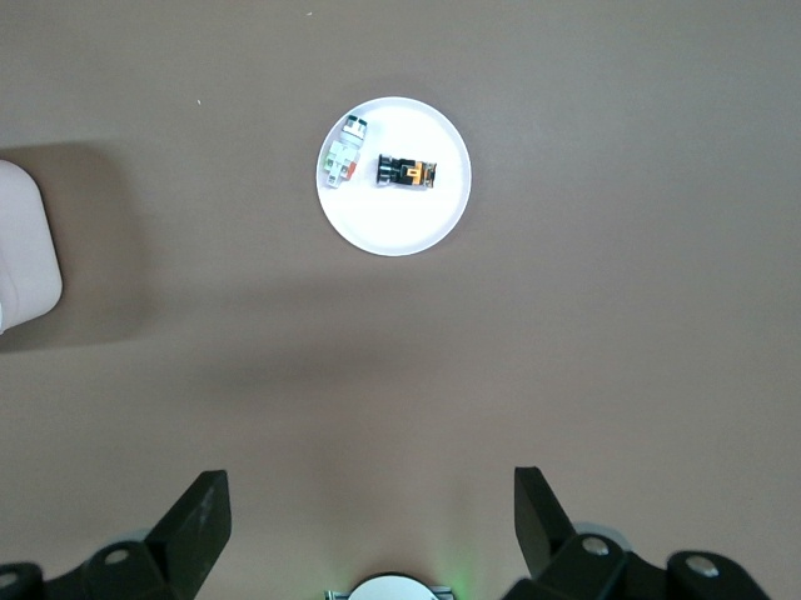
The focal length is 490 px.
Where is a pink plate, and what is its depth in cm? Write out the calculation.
Position in the image: (394, 225)
Edges: (393, 96), (393, 256)
Apparent span = 256 - 96 = 160 px
True span ≈ 18.8 cm
Depth = focal length × true span / apparent span = 490 × 18.8 / 160 = 57.6 cm
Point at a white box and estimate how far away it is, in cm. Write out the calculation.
Position in the image: (25, 250)
Edges: (31, 176), (31, 319)
Apparent span = 319 - 176 = 143 px
True span ≈ 17.5 cm
Depth = focal length × true span / apparent span = 490 × 17.5 / 143 = 60.0 cm
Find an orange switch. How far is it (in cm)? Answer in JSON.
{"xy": [409, 173], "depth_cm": 56.6}
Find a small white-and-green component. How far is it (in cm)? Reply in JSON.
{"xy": [341, 155], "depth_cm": 55.4}
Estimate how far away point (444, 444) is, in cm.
66.4
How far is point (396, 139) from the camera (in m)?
0.582
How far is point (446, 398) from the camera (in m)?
0.650
